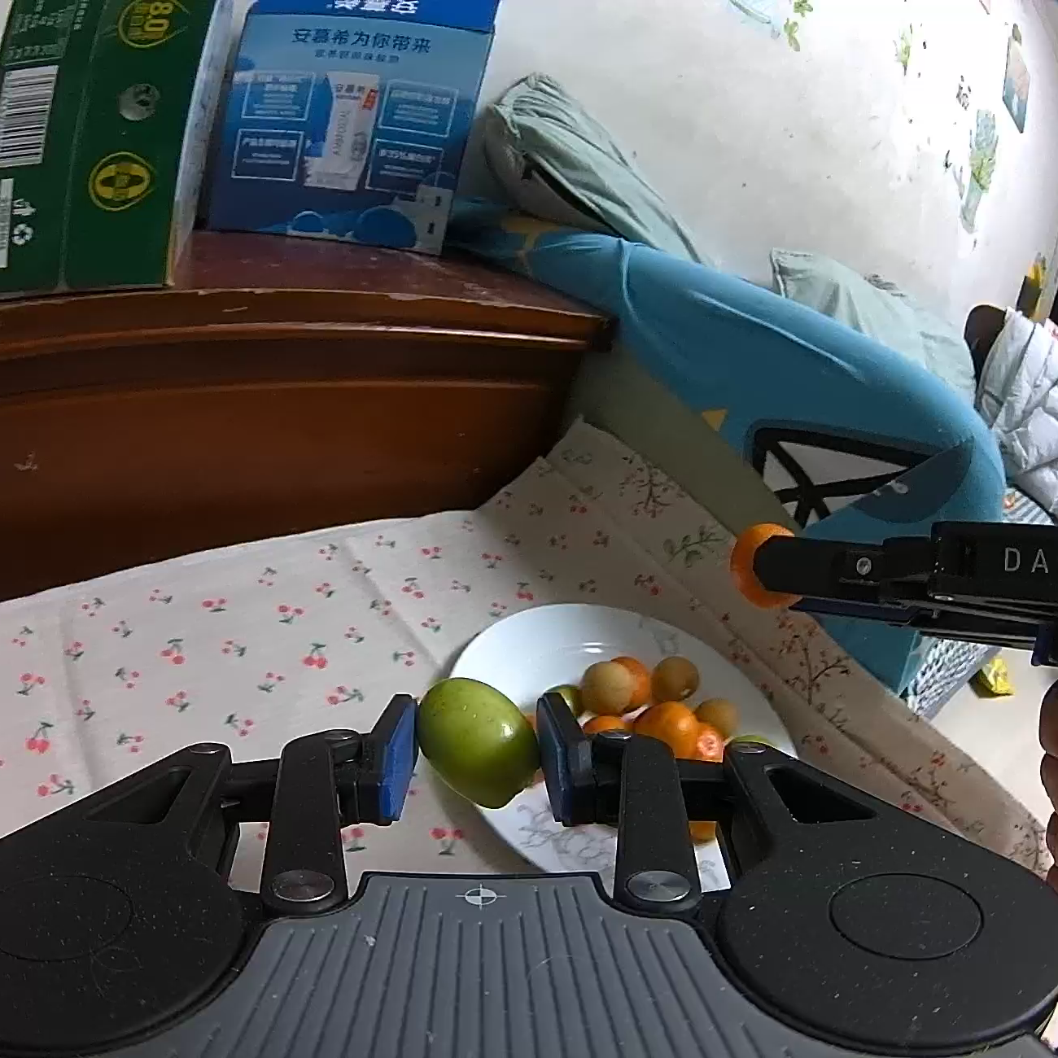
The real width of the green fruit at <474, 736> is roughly 3 cm.
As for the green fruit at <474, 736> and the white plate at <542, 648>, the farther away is the white plate.
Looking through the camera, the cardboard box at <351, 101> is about 42 cm away.
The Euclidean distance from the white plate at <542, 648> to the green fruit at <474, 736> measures 22 cm.
